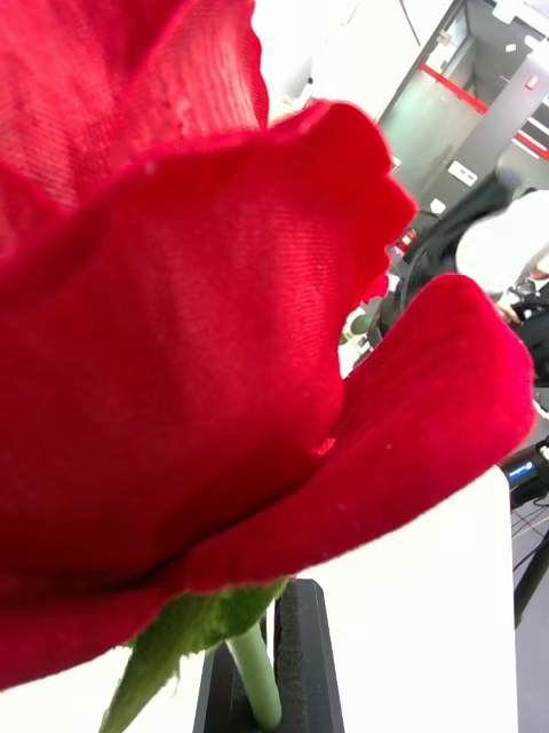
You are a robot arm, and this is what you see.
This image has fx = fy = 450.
In the real scene, the spot at 387,13 and the spot at 476,86 are separated by 1.182 meters, point to point.
The camera is separated from the spot at 488,60 by 3.899 meters.
Straight-line distance, the spot at 370,718 to the spot at 455,619: 0.198 meters.
The spot at 364,328 and the spot at 488,60 are 4.424 meters apart.
The spot at 503,531 sits 0.736 meters from the camera.
The spot at 370,718 sits 0.387 meters from the camera.
Measured from the camera, the spot at 387,13 is 3.336 meters away.
The camera is separated from the spot at 364,328 by 0.798 meters.
